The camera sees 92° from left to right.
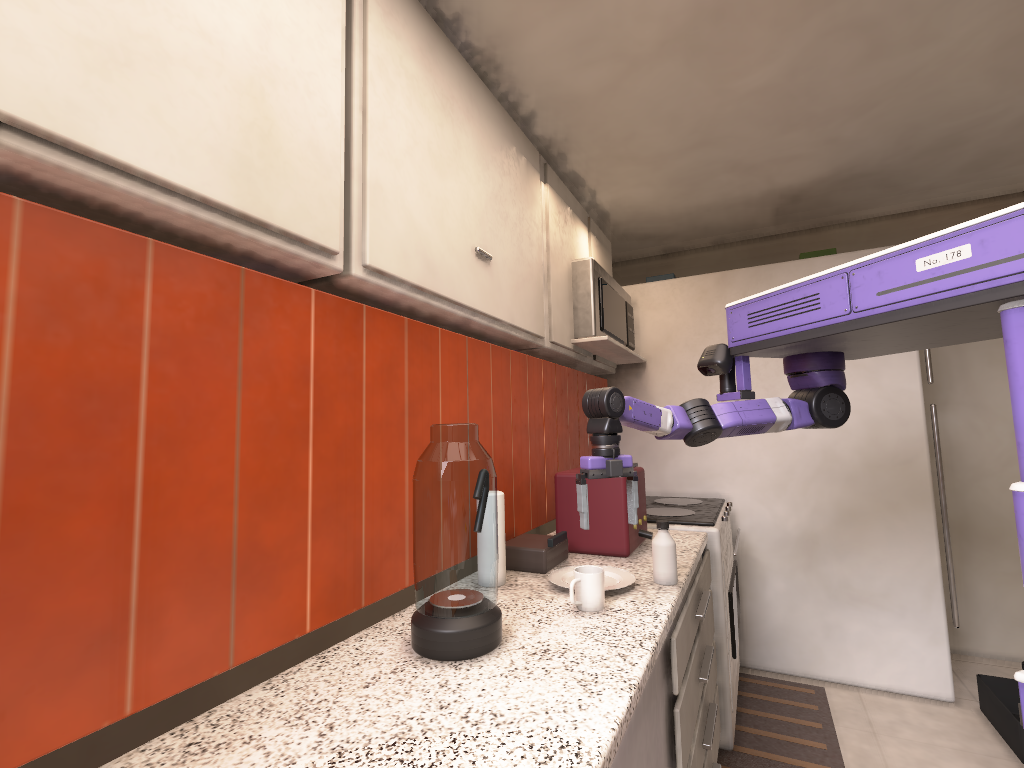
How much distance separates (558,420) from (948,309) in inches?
62.96

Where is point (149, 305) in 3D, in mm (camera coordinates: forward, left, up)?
(778, 570, 123)

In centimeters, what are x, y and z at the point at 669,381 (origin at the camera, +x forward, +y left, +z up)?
(308.1, -98.0, 1.6)

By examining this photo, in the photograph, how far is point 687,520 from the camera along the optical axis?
2.242 metres

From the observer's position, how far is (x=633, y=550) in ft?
5.943

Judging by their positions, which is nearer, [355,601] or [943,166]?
[355,601]

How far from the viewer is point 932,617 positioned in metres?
2.441

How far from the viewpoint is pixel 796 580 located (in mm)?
2705

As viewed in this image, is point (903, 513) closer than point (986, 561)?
Yes

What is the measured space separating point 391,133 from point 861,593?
303.6 cm

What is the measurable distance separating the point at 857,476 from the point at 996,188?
1.923m

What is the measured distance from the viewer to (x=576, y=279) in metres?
2.476

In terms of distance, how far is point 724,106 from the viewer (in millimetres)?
2084

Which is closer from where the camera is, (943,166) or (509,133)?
(509,133)

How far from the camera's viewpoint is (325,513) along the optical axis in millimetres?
1064

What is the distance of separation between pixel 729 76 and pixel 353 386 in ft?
6.077

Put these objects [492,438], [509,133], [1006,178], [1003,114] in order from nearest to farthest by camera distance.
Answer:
[492,438] → [509,133] → [1003,114] → [1006,178]

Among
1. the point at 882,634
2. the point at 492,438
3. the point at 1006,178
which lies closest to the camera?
the point at 492,438

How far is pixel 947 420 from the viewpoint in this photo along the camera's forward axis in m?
3.001

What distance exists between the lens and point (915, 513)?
250.1 centimetres

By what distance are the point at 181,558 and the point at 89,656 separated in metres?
0.157

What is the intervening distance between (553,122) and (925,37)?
4.399 ft

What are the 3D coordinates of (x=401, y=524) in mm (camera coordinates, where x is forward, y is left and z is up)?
(1285, 287, -365)
